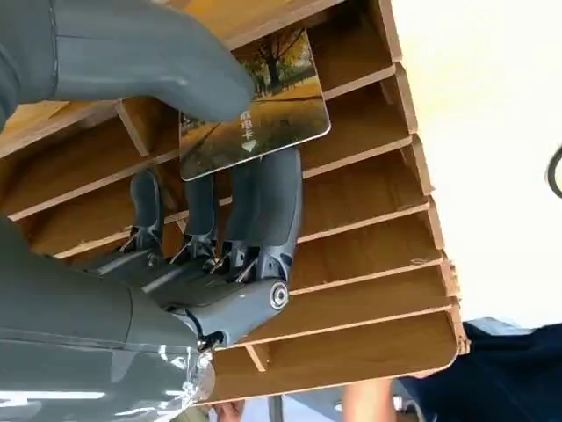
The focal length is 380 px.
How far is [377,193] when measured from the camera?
0.190 m

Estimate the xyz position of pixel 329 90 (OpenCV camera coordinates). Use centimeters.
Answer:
(2.0, -4.9, 15.9)

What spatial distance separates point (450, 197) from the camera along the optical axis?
14.30 inches

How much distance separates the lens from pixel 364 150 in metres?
0.169

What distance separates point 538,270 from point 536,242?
0.069 metres

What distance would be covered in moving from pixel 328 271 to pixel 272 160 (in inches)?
3.31

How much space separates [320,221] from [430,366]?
0.351ft

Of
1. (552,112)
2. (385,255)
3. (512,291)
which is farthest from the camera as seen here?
(512,291)

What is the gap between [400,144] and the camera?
0.167 metres

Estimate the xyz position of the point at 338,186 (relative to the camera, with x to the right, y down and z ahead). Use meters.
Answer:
(0.030, -0.013, 0.203)

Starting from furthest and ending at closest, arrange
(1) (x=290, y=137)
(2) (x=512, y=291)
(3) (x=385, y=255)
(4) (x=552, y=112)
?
(2) (x=512, y=291), (4) (x=552, y=112), (3) (x=385, y=255), (1) (x=290, y=137)

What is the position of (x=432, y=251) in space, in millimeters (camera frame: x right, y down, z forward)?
(74, 20, 193)

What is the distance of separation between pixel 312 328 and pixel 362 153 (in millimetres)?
107

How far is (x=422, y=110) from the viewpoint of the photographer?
28.6cm

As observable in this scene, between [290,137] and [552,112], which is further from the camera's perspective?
[552,112]

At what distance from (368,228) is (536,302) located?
46.4 cm

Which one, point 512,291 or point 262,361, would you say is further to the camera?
point 512,291

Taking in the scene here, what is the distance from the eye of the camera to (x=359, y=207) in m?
0.188

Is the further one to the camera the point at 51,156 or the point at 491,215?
the point at 491,215

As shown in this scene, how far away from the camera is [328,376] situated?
234 millimetres

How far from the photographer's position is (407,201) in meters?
0.180

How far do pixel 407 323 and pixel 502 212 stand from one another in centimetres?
21.0

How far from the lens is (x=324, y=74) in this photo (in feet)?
0.550
